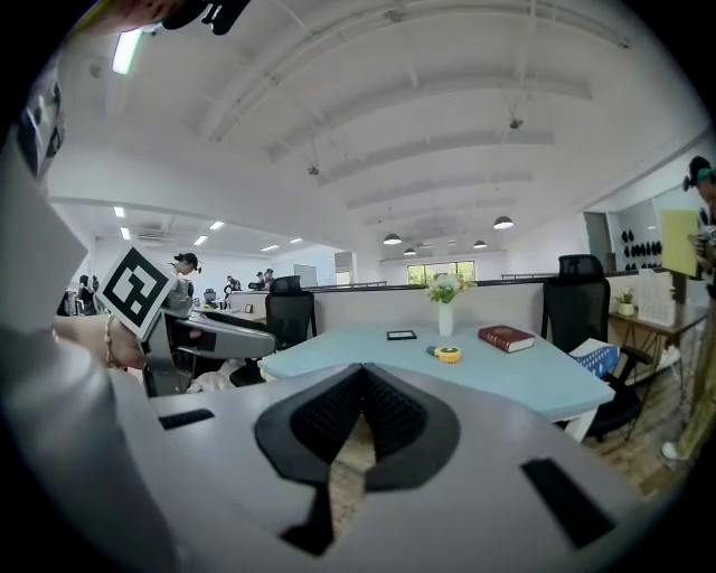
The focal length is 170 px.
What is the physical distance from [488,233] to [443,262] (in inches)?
79.39

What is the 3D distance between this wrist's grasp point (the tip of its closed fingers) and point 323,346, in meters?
0.77

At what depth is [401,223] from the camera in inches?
225.01

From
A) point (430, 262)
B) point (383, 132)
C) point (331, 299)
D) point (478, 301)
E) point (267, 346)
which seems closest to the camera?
point (267, 346)

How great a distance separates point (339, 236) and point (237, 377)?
4593mm

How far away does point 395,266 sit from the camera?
6.53 m

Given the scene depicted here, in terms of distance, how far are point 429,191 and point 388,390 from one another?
202.64 inches

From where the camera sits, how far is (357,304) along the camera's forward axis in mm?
1318

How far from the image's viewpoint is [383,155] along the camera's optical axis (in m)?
3.11

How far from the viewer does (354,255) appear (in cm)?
594.6

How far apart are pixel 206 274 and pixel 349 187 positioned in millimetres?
4765

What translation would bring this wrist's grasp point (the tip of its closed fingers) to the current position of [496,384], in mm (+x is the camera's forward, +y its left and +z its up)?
(255, -388, -239)

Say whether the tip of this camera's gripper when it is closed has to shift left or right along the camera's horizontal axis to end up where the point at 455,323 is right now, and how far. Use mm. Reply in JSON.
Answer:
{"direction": "right", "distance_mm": 606}

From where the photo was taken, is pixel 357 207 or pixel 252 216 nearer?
pixel 252 216

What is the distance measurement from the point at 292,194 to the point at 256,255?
2708 millimetres

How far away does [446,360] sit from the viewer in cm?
53.8

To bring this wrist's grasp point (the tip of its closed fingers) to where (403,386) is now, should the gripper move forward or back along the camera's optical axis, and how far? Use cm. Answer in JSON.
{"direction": "back", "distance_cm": 3.3}

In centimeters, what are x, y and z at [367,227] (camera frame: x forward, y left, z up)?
(590.3, -19.0, 194.6)

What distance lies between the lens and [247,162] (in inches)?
94.88

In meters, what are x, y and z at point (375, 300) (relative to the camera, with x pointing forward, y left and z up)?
(1.255, -0.098, -0.138)

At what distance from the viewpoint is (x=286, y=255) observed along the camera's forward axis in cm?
530.2

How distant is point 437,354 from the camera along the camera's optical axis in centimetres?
58.4

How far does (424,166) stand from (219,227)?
220.42 inches

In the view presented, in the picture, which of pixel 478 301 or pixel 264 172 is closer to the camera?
pixel 478 301

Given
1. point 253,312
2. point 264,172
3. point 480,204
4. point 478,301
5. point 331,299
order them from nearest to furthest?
point 478,301 → point 331,299 → point 253,312 → point 264,172 → point 480,204

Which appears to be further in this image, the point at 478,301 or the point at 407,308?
the point at 407,308

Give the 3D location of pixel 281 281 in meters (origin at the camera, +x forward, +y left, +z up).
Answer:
(1.396, 0.706, 0.004)
